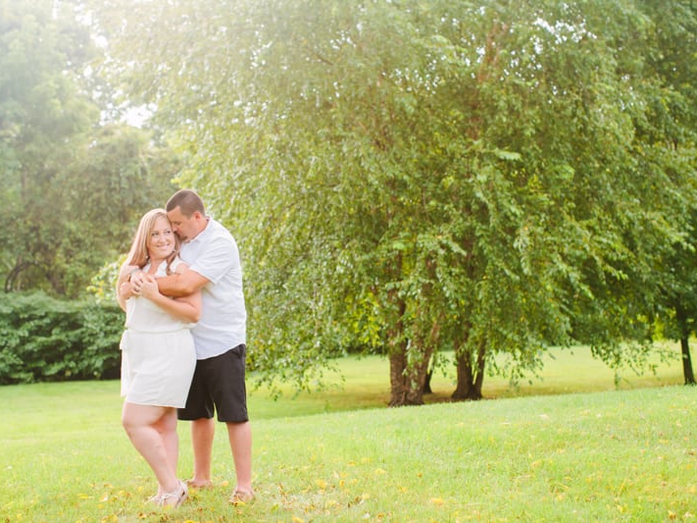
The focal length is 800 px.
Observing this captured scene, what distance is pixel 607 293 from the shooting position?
50.2ft

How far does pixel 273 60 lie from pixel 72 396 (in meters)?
12.7

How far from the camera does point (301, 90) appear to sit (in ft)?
41.7

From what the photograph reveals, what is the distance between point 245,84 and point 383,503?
339 inches

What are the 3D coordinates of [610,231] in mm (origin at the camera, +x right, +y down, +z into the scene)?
(4481, -521, 13819)

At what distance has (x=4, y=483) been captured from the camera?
21.9ft

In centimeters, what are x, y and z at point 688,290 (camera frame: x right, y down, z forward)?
(671, 58, 1594)

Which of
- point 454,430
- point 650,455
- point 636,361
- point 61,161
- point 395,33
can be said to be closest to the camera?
point 650,455

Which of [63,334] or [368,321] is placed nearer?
[368,321]

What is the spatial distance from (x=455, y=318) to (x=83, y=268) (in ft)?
66.6

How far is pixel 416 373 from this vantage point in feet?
47.4

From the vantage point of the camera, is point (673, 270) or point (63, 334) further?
point (63, 334)

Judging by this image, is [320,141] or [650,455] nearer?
[650,455]

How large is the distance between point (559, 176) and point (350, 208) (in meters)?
3.31

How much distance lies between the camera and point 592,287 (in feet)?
50.5

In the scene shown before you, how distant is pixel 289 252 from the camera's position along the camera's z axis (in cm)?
1311

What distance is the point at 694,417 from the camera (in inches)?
320

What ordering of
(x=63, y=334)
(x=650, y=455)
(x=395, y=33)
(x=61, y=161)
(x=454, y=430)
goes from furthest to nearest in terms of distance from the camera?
(x=61, y=161) → (x=63, y=334) → (x=395, y=33) → (x=454, y=430) → (x=650, y=455)

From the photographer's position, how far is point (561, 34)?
44.2 ft

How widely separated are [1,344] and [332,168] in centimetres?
1482

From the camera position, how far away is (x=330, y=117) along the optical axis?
13.1 m

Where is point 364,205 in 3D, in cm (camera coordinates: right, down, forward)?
(25, -89, 1277)

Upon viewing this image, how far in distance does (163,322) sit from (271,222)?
801cm
